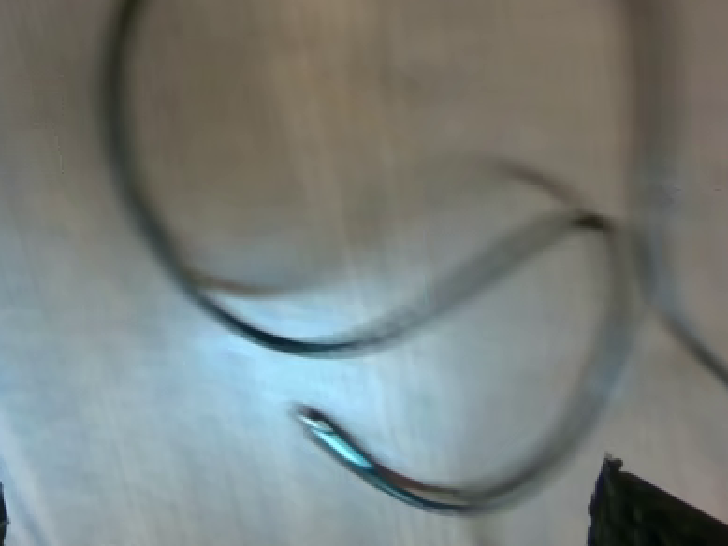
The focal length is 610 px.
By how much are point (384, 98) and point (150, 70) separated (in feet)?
0.276

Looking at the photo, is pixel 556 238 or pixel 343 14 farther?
pixel 556 238

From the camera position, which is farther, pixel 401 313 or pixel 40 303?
pixel 401 313

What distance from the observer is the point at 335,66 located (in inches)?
8.67

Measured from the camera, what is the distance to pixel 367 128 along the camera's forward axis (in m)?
0.228

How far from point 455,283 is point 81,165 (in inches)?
5.81

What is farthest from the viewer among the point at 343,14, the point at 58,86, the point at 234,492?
the point at 234,492

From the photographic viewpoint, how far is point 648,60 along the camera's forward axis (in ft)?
0.827

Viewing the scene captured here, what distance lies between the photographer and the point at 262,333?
231 millimetres

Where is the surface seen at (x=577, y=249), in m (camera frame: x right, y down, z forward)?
(0.087, -0.009, 0.259)

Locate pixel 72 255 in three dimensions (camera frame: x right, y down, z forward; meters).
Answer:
(-0.104, -0.006, 0.208)

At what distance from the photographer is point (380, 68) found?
0.225m

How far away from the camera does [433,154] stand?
9.29 inches

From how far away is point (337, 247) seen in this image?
9.16 inches

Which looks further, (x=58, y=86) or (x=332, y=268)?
(x=332, y=268)

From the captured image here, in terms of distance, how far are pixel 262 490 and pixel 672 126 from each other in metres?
0.224

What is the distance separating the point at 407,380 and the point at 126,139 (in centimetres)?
14.2

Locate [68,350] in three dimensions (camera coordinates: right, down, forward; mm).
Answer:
(-109, 29, 213)

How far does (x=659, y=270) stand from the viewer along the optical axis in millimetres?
272

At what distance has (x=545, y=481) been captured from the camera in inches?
10.90

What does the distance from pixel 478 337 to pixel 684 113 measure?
124 mm

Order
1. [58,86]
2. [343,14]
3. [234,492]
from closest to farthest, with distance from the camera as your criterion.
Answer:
[58,86]
[343,14]
[234,492]

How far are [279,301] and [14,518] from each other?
0.433ft
